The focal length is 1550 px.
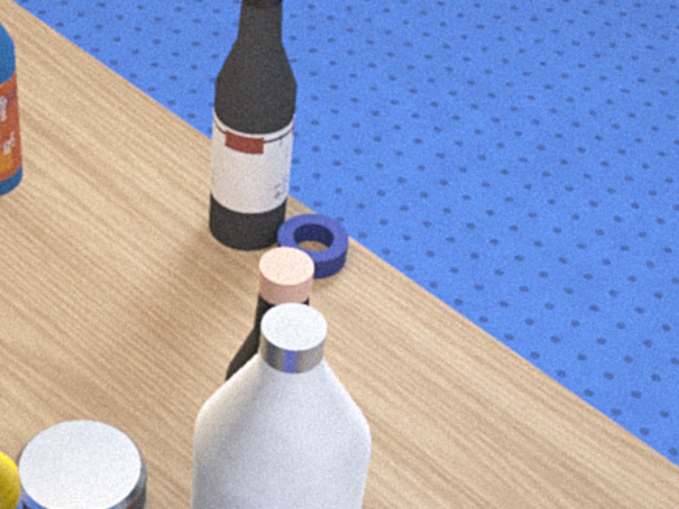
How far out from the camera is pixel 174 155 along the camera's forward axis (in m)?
1.279

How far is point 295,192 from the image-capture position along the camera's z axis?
218.5cm

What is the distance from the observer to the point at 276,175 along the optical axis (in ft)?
3.805

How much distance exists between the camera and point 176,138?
4.251 ft

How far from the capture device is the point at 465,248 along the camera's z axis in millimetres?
2132

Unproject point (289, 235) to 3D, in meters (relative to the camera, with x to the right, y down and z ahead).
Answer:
(-0.039, -0.015, 1.192)

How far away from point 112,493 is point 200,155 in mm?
387

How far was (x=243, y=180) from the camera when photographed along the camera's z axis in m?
1.154

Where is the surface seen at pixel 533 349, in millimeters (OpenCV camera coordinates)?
(250, 122, 2002)

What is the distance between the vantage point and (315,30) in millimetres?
2480

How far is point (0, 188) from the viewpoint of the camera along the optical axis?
3.996ft

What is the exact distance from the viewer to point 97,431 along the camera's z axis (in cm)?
101.1

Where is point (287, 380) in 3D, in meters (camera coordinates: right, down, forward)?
(-0.024, 0.058, 0.714)
